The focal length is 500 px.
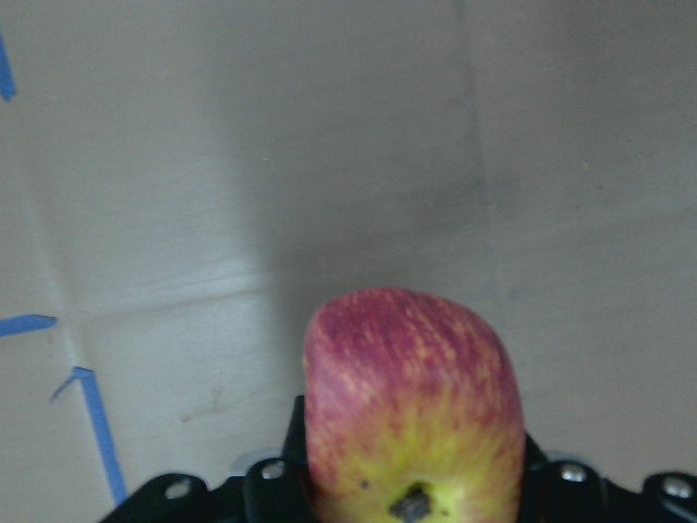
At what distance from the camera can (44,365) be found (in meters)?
0.22

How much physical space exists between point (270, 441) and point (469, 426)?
0.14 m

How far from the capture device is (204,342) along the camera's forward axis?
220mm

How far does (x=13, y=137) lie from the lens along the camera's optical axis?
0.20m

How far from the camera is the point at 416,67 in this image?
20.3 centimetres

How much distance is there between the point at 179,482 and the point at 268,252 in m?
0.12

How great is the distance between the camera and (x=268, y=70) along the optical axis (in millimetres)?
202

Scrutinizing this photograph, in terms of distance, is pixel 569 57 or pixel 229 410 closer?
pixel 569 57

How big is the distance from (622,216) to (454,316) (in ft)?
0.42

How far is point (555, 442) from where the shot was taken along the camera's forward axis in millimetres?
227

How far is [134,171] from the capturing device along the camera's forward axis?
208 millimetres

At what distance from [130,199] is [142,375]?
0.08 meters

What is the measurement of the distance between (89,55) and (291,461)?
17.8 cm

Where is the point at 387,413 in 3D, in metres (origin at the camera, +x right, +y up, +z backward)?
(0.007, -0.033, -0.108)

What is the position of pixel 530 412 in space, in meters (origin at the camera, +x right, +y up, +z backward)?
(0.079, -0.068, -0.225)

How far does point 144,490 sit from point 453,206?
15.4cm

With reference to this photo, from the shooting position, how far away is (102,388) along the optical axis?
222 millimetres

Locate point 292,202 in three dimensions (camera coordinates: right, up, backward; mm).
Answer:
(-25, 24, -211)

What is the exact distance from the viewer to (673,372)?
22.3cm
